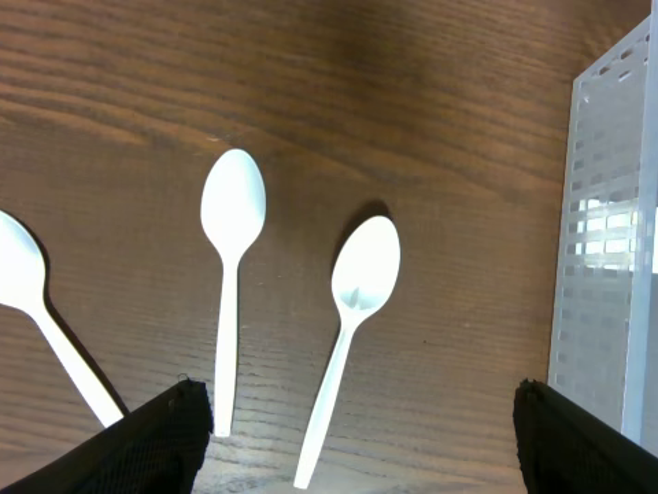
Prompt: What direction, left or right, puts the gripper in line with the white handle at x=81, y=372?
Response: Hmm, left.

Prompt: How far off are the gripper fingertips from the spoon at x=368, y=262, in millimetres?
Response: About 174 mm from the spoon at x=368, y=262.

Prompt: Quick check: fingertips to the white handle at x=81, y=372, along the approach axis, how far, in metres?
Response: Still 0.123 m.

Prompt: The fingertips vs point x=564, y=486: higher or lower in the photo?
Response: The fingertips are higher in the photo.

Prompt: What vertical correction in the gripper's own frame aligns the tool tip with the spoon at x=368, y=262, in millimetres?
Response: You'd move 53 mm down.

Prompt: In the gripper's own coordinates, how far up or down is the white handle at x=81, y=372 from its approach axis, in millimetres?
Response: Go 102 mm down.

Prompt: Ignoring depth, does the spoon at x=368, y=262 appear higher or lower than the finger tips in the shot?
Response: In the shot, the spoon at x=368, y=262 appears higher than the finger tips.

